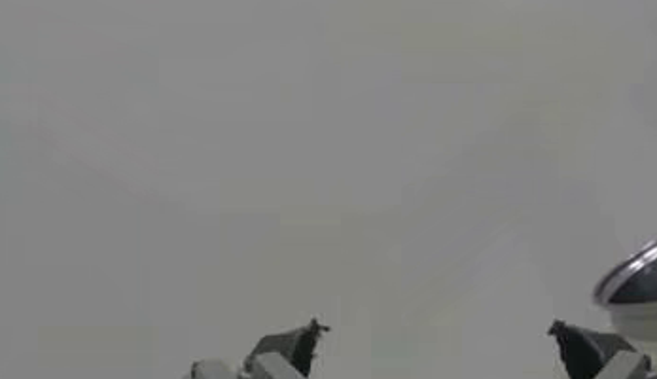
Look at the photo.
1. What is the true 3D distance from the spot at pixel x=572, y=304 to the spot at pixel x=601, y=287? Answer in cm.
Best guess: 27.0 cm.
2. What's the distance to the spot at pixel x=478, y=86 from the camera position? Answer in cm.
66.4 cm or so.
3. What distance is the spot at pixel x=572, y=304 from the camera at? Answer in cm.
64.3 cm.
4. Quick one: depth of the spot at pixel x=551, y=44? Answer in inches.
Roughly 26.6 in.
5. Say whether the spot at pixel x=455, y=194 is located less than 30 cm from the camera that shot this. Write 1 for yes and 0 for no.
0
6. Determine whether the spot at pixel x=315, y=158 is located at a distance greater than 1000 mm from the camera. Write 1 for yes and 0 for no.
0
